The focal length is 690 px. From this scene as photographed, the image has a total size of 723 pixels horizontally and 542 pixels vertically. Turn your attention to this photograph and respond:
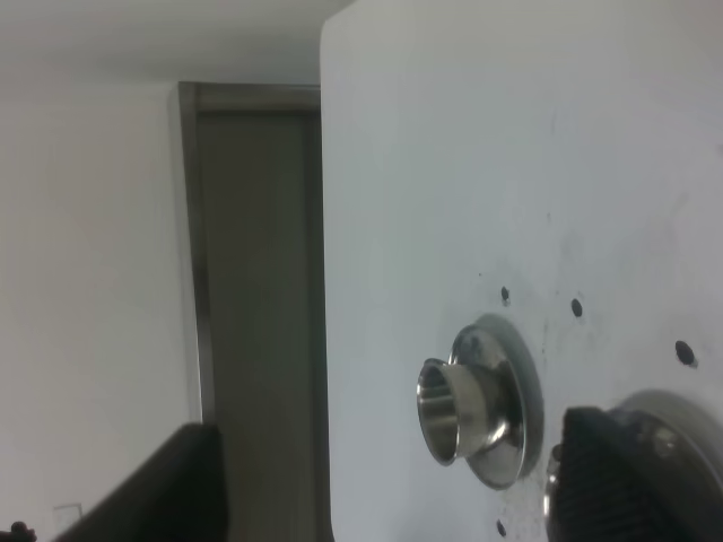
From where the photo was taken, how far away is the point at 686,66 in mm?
242

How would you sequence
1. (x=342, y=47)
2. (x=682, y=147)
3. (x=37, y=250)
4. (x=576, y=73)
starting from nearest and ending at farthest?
(x=682, y=147) < (x=576, y=73) < (x=342, y=47) < (x=37, y=250)

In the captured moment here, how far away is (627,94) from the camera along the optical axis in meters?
0.273

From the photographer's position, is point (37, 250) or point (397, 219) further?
point (37, 250)

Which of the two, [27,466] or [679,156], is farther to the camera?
[27,466]

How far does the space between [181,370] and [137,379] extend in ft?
0.324

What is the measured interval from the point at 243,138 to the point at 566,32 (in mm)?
1339

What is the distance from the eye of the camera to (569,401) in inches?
12.76

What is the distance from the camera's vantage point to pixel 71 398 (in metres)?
1.557

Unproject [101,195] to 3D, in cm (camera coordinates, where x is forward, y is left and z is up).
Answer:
(150.3, 57.0, 16.7)

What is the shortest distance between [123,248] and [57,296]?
0.563 feet

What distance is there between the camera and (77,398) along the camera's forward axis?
156.1cm

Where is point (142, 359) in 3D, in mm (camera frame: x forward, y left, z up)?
(1595, 510, -201)

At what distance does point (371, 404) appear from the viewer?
622 millimetres

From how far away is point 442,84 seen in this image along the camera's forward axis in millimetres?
433

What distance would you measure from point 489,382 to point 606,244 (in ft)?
0.379

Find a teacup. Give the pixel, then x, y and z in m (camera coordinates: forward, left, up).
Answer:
[452,410], at (0.381, -0.049, -0.076)

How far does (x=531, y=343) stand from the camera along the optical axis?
355 millimetres
